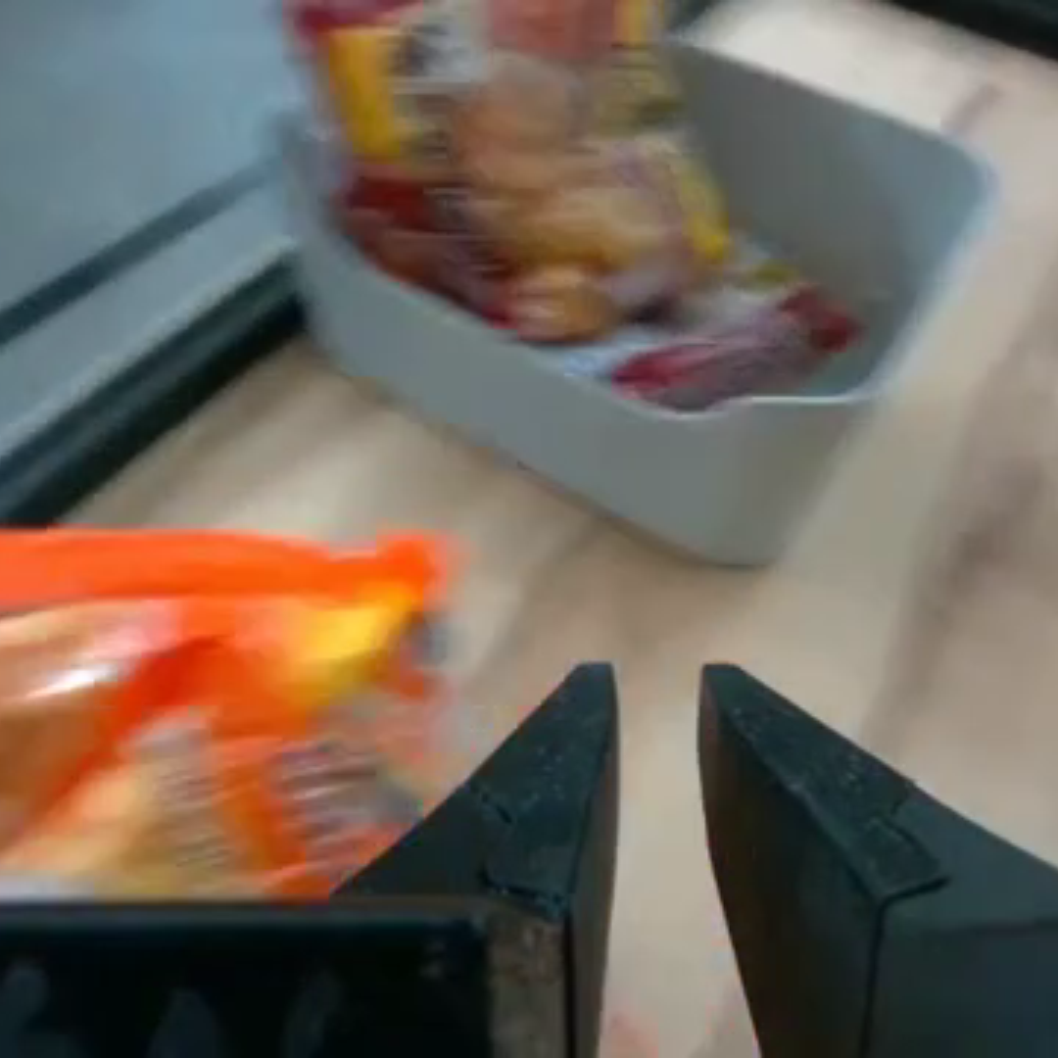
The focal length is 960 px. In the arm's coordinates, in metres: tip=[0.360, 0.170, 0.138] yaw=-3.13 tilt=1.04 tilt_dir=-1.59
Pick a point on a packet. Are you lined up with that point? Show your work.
Packet: at (57, 709)
Where the gripper would land if it went straight down: (581, 1008)
Offset right in the picture ≈ -0.078 m
Offset up in the picture ≈ 0.007 m
Picture right, in the arm's axes = (cos(yaw), sin(yaw)) = (cos(-3.13), sin(-3.13)) = (-1.000, -0.012)
Picture up, in the arm's axes = (-sin(yaw), cos(yaw)) = (0.012, -1.000)
Move = offset right × picture right + offset up × picture up = -0.078 × (-1.000, -0.012) + 0.007 × (0.012, -1.000) = (0.078, -0.006) m
Goal = tip + move = (0.360, 0.170) + (0.078, -0.006) = (0.438, 0.164) m
Distance to move = √(0.078² + (-0.006)²) = 0.078 m
Lined up (within 0.02 m)? 0.078 ≥ 0.02, so no
